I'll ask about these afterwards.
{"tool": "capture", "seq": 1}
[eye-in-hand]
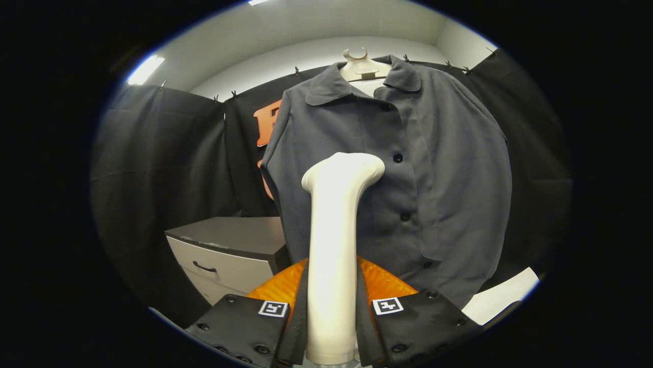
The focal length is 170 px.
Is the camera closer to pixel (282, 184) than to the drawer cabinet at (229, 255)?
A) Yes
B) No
A)
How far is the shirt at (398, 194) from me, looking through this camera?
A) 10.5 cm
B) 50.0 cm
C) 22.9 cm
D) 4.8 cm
C)
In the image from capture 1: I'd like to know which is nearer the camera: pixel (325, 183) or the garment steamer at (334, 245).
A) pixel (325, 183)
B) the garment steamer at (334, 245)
B)
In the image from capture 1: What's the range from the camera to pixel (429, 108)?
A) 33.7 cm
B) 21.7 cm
B)
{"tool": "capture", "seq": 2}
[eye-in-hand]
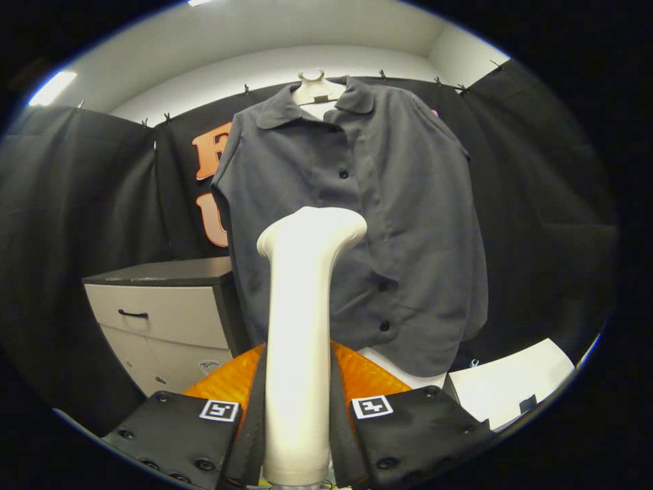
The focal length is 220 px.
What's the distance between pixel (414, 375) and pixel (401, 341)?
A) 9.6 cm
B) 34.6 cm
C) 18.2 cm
A)
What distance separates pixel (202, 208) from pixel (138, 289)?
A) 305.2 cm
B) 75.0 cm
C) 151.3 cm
B)
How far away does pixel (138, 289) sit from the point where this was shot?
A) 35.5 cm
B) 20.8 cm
A)
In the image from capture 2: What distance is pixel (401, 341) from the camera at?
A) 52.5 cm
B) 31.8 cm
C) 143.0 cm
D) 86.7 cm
B)
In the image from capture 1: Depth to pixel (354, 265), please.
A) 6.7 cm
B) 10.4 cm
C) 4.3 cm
B)
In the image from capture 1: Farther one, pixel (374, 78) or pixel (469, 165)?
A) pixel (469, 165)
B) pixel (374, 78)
B)
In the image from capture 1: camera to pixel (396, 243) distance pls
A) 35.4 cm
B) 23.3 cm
B)
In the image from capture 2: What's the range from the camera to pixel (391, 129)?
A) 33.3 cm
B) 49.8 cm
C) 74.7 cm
A)
